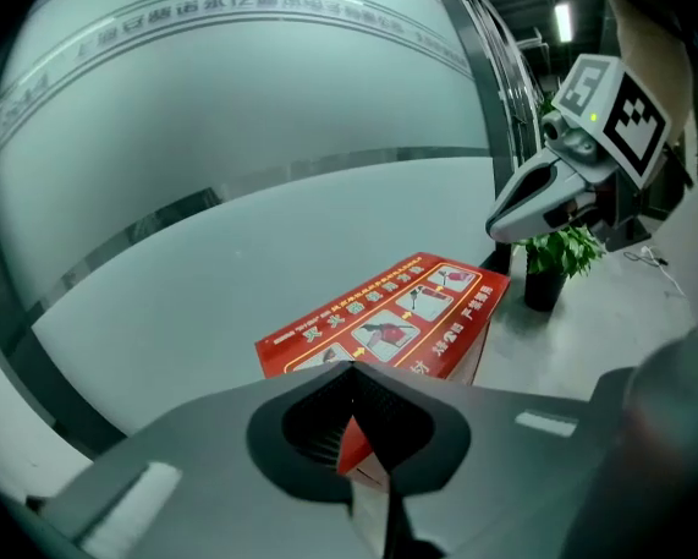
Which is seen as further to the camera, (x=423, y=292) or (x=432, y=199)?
(x=432, y=199)

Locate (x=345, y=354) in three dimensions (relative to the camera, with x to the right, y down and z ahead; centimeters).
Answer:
(-0.4, 8.2, 19.5)

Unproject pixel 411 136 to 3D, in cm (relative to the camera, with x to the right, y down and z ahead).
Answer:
(18.9, -43.0, 44.9)

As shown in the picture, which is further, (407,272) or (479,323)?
(407,272)

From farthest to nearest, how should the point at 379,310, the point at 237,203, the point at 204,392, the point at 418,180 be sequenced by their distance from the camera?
the point at 418,180
the point at 204,392
the point at 237,203
the point at 379,310

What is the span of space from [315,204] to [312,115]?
199mm

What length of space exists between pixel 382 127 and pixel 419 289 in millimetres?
434

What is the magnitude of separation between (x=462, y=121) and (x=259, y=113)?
0.821 m

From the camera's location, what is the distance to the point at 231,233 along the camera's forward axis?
301 mm

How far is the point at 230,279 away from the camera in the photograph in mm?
321

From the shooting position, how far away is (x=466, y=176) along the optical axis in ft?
2.124

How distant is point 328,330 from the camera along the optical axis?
23.0 cm

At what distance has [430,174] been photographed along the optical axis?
53.0cm

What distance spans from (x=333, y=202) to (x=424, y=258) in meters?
0.232

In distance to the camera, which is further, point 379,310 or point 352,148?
point 352,148

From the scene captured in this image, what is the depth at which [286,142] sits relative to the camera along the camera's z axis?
30.0 centimetres

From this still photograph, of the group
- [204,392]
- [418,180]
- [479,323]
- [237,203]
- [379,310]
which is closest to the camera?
[479,323]

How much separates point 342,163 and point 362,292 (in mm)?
301

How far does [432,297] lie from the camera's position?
0.811 feet

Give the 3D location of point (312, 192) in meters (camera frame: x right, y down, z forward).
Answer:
(-0.078, -0.183, 0.360)

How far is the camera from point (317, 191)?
364mm

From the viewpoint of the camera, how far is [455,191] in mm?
624

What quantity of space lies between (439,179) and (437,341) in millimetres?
606
